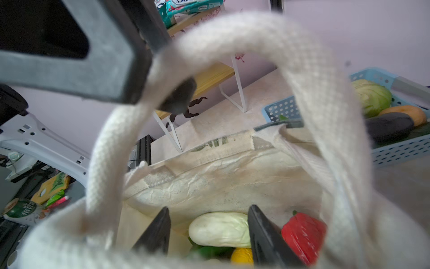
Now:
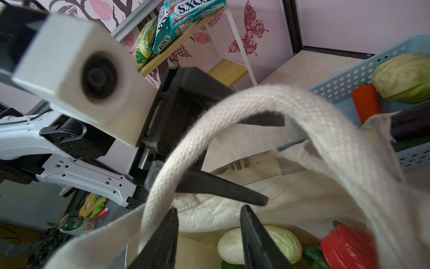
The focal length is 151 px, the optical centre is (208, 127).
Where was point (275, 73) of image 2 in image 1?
[257, 81]
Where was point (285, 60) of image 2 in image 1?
[267, 72]
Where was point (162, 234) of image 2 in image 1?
on the gripper
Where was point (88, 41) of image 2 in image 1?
out of view
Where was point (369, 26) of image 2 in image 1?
[338, 54]
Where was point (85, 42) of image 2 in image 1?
out of view
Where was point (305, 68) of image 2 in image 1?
[284, 81]
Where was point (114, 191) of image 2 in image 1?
[82, 173]
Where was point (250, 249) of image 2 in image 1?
on the gripper
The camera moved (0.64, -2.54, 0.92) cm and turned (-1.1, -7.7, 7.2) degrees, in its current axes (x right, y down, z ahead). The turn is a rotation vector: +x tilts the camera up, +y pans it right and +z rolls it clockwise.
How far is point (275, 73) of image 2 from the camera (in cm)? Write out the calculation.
Same point in image 1: (257, 81)
Lens distortion: small
Without the rotation = (257, 81) rotated by (1.1, 7.7, -7.2) degrees = (274, 68)
Disparity in y = 68 - 73 = -5 px, too small to triangulate
Depth by eye ~ 63.4 cm
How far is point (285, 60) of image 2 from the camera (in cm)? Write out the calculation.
Same point in image 1: (267, 72)
Lens distortion: small, but non-square pixels can throw off triangulation
Depth by eye ~ 70.5 cm
